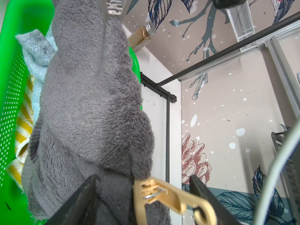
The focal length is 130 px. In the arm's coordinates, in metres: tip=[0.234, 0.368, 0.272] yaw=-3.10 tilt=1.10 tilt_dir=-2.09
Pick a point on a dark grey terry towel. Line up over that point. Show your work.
Dark grey terry towel: pixel (89, 113)
Spot straight below the gripper: (143, 181)
Offset right in the image ~ -0.037 m
Offset up in the image ~ 0.046 m
Image right, in the arm's axes = (cos(yaw), sin(yaw)) = (cos(-3.10), sin(-3.10)) = (-0.999, -0.042)
Image up, in the arm's axes = (-sin(yaw), cos(yaw)) = (0.042, -0.999)
Move = offset right * image right + offset up * image up = -0.037 * (-0.999, -0.042) + 0.046 * (0.042, -0.999) = (0.039, -0.044) m
Target = tip + move = (0.234, 0.368) + (0.039, -0.044) = (0.273, 0.324) m
Distance to move = sqrt(0.039**2 + (-0.044)**2) = 0.059 m
Already lined up (within 0.02 m)? 0.059 >= 0.02, so no
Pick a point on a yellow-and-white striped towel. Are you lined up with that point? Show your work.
Yellow-and-white striped towel: pixel (22, 120)
Spot straight below the gripper: (143, 181)
Offset right in the image ~ -0.068 m
Offset up in the image ~ 0.072 m
Image right, in the arm's axes = (cos(yaw), sin(yaw)) = (cos(-3.10), sin(-3.10)) = (-0.999, -0.042)
Image up, in the arm's axes = (-sin(yaw), cos(yaw)) = (0.042, -0.999)
Move = offset right * image right + offset up * image up = -0.068 * (-0.999, -0.042) + 0.072 * (0.042, -0.999) = (0.071, -0.069) m
Target = tip + move = (0.234, 0.368) + (0.071, -0.069) = (0.305, 0.299) m
Distance to move = sqrt(0.071**2 + (-0.069)**2) = 0.099 m
Lined up (within 0.02 m)? 0.099 >= 0.02, so no
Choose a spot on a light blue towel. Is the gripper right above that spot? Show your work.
Light blue towel: pixel (36, 47)
Spot straight below the gripper: (143, 181)
Offset right in the image ~ -0.084 m
Offset up in the image ~ 0.158 m
Image right, in the arm's axes = (cos(yaw), sin(yaw)) = (cos(-3.10), sin(-3.10)) = (-0.999, -0.042)
Image up, in the arm's axes = (-sin(yaw), cos(yaw)) = (0.042, -0.999)
Move = offset right * image right + offset up * image up = -0.084 * (-0.999, -0.042) + 0.158 * (0.042, -0.999) = (0.091, -0.154) m
Target = tip + move = (0.234, 0.368) + (0.091, -0.154) = (0.325, 0.214) m
Distance to move = sqrt(0.091**2 + (-0.154)**2) = 0.179 m
Lined up (within 0.02 m)? 0.179 >= 0.02, so no
